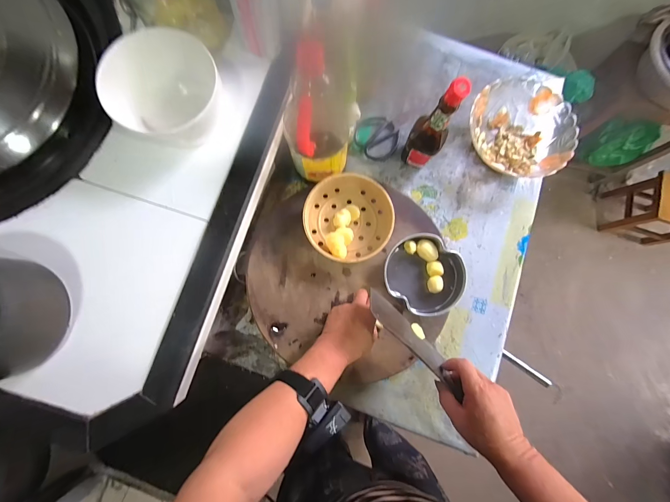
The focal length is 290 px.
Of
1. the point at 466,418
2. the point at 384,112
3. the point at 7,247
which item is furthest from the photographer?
the point at 384,112

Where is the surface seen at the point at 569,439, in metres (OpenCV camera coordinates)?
(1.092, 0.876, 1.341)

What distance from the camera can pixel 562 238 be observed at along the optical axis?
1335 mm

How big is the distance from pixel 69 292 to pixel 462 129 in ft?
2.562

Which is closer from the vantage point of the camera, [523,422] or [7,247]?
[7,247]

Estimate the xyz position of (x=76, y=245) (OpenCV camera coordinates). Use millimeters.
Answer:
(-377, -9, 420)

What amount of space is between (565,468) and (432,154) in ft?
5.553

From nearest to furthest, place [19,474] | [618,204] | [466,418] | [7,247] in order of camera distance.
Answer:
[466,418] → [7,247] → [19,474] → [618,204]

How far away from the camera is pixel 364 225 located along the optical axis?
0.552 m

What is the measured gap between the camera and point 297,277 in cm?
53.7

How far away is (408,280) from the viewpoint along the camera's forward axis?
0.542m

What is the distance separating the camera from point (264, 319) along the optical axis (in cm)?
51.8

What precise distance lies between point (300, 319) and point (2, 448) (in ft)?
3.746

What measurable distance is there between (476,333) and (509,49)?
113.1cm

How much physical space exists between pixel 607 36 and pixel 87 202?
162.7 cm

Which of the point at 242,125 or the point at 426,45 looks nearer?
the point at 242,125

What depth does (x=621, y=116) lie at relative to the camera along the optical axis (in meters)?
1.067

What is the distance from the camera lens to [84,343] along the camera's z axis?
0.417m

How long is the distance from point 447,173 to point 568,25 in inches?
38.53

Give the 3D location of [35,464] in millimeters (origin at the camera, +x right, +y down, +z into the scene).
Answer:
(-1092, 780, 1049)

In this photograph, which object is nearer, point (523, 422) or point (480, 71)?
point (480, 71)

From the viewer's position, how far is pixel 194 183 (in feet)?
1.484

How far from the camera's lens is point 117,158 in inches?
17.23
